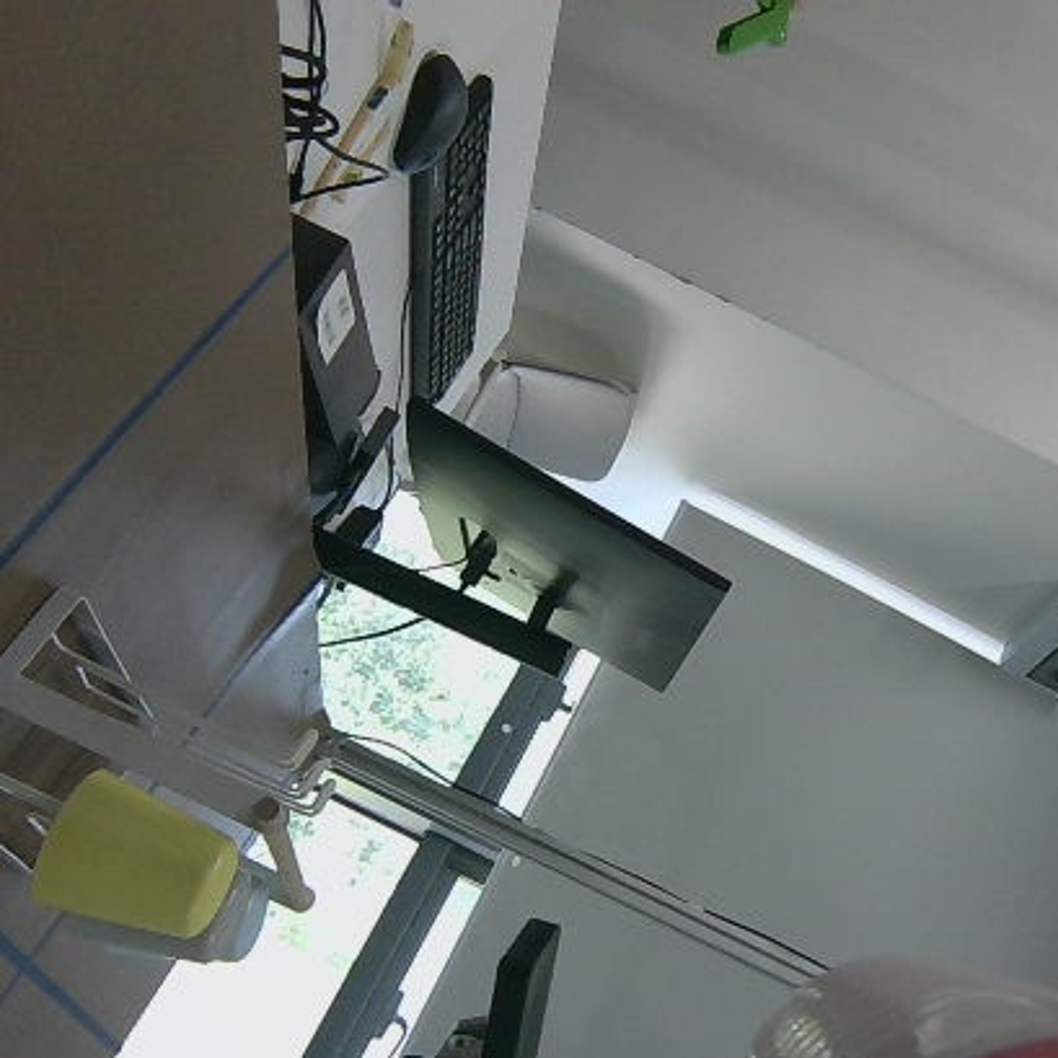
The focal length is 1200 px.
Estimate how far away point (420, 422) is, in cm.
103.2
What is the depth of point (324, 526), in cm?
129.7
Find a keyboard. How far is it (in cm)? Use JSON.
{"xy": [446, 192], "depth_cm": 121.0}
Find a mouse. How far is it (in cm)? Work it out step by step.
Position in the image: (435, 109)
Endpoints: (414, 172), (452, 59)
Apparent size = √((452 − 414)² + (172 − 59)²) = 119 px
Real size ≈ 10.3 cm
Depth = focal length × real size / apparent size = 1200 × 10.3 / 119 = 103.9 cm
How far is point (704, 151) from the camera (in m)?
2.448
